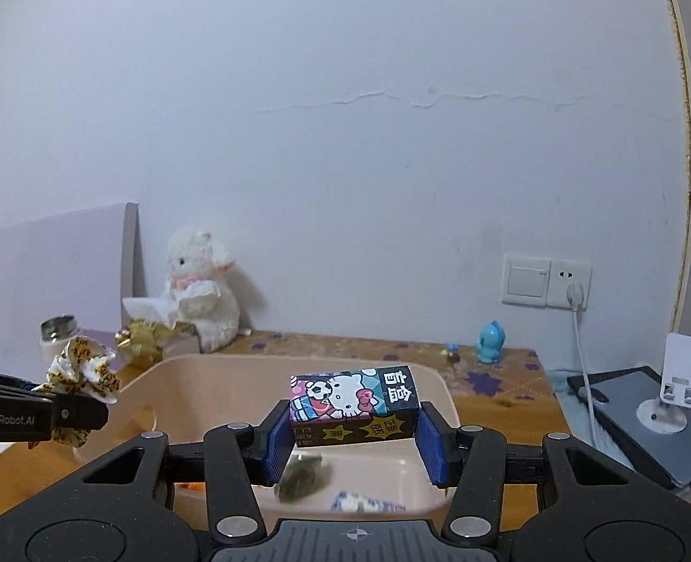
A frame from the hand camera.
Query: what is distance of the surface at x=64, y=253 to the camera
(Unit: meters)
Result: 0.831 m
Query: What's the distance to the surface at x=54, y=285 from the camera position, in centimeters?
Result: 84.3 cm
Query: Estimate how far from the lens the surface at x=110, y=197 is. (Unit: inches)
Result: 32.7 in
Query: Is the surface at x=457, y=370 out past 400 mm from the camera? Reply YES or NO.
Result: YES
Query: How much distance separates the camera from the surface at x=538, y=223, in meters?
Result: 0.644 m
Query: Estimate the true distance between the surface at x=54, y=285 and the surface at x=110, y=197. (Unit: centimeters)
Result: 28.8 cm
